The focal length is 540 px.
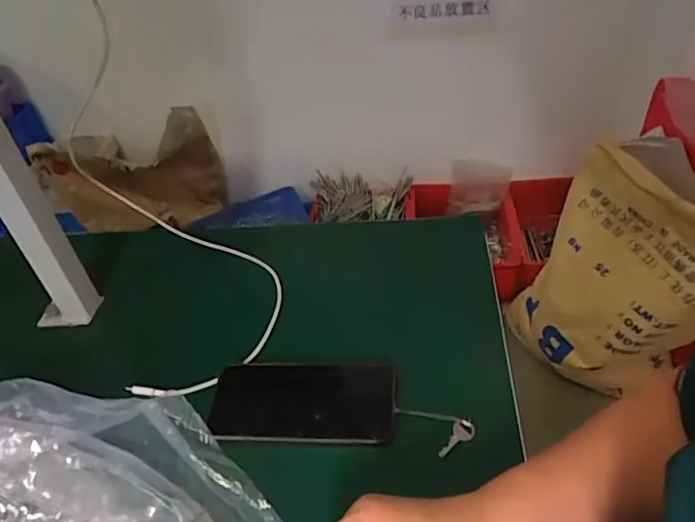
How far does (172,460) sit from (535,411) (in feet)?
3.61

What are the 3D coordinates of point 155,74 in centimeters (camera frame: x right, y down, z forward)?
(-44.3, -43.1, 125.5)

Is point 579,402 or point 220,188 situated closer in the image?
point 579,402

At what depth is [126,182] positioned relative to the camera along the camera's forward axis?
135.8 centimetres

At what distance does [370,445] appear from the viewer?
439mm

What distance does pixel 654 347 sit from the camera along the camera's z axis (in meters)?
1.07

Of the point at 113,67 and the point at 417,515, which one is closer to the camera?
the point at 417,515

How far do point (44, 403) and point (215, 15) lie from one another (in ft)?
2.52

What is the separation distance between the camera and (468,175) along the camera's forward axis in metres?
1.63

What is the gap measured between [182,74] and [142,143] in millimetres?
392

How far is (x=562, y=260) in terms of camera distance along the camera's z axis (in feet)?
3.77

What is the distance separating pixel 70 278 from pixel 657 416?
0.53 metres

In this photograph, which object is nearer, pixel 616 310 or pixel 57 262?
pixel 57 262

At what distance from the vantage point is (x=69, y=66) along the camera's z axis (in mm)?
1323

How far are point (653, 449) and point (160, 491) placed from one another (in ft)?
1.14

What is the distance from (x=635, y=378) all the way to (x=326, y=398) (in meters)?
0.97

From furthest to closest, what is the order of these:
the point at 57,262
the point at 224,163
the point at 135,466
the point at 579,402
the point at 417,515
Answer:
the point at 224,163, the point at 579,402, the point at 57,262, the point at 135,466, the point at 417,515

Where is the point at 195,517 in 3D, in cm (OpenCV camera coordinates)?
(-10.8, 18.2, 38.5)

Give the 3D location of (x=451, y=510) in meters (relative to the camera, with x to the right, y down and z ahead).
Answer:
(0.063, 0.152, 0.328)

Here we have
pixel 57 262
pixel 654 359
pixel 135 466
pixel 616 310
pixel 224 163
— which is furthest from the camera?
pixel 224 163

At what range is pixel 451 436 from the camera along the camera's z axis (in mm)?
440

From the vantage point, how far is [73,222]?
1387 millimetres

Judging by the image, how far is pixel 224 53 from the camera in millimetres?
1066
